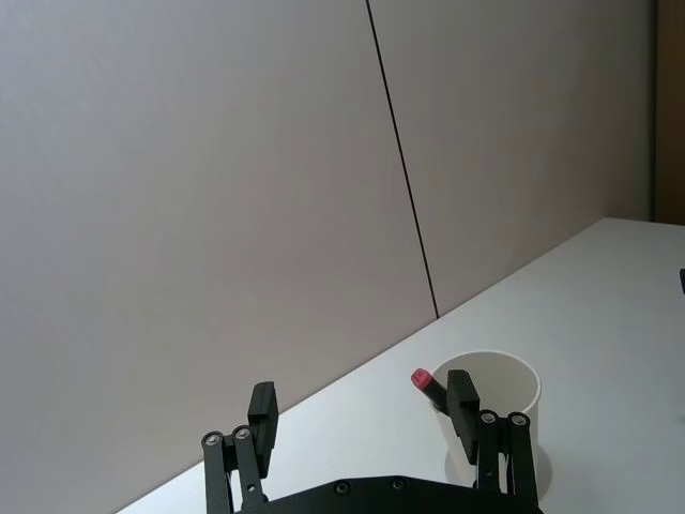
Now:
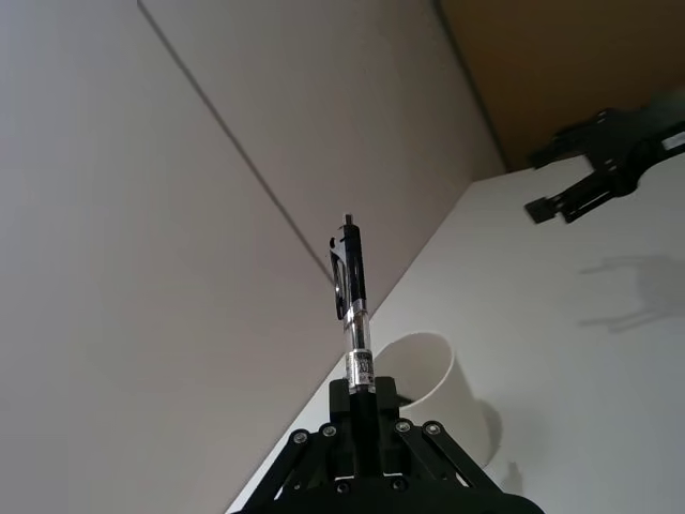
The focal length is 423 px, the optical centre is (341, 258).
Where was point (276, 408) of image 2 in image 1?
[310, 363]
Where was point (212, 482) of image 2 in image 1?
[230, 402]
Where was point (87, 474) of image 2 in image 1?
[134, 348]
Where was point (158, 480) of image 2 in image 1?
[188, 380]
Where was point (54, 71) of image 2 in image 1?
out of view
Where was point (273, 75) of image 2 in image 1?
[437, 46]
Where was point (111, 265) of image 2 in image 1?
[221, 173]
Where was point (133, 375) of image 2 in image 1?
[202, 280]
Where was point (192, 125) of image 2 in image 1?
[341, 68]
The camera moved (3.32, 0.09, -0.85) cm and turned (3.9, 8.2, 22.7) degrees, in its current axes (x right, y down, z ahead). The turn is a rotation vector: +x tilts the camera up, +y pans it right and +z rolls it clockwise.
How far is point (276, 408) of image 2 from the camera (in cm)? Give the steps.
Same point in image 1: (310, 363)
Lens distortion: small
With the camera's turn undone = (310, 363) rotated by (-3.9, -8.2, -22.7) degrees = (299, 411)
Disparity in x = 299 - 276 = 23 px
Pixels from centre = 299 - 341 = -42 px
Depth = (focal length × move right - pixels from centre × move ahead) / disparity = (423 × 3.32 - (-42) × (-0.85)) / 23 = (1404.36 - 35.7) / 23 = 1368.66 / 23 = 59.5 cm
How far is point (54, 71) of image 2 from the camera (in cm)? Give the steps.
Same point in image 1: out of view, so can't triangulate
Depth by eye ≈ 43.1 cm
